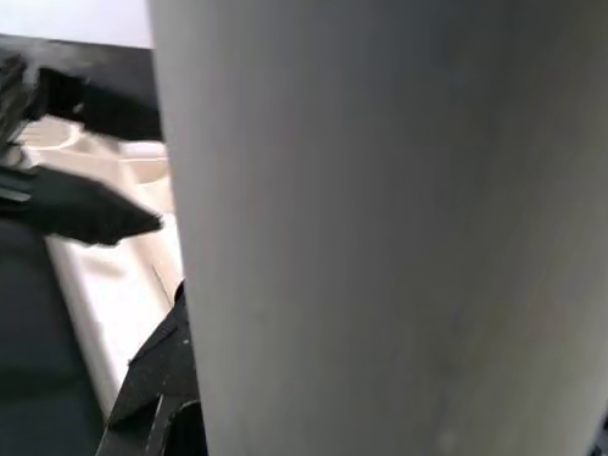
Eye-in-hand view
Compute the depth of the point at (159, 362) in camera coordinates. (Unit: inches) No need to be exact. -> 3
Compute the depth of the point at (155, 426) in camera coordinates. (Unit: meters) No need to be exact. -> 0.06
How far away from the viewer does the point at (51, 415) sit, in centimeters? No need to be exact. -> 21
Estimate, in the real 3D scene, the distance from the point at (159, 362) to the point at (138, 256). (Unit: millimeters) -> 214
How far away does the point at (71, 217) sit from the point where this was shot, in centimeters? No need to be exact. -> 19
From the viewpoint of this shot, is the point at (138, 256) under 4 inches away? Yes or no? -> No
